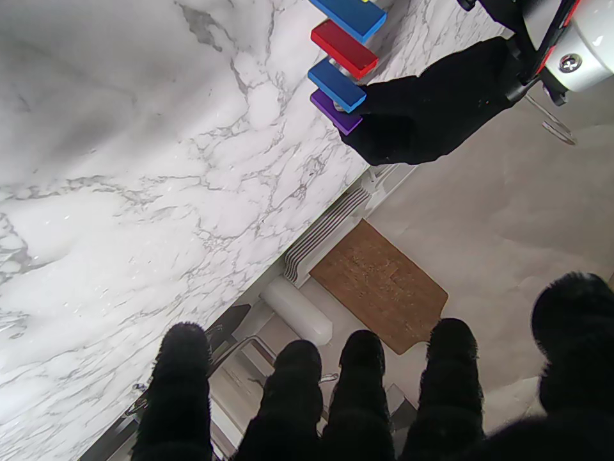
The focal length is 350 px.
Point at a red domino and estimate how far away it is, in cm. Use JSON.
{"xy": [342, 47], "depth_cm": 23.6}
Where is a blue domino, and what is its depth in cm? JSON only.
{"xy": [330, 80], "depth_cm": 26.4}
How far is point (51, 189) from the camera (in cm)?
15.4
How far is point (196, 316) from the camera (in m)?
0.49
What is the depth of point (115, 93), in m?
0.15
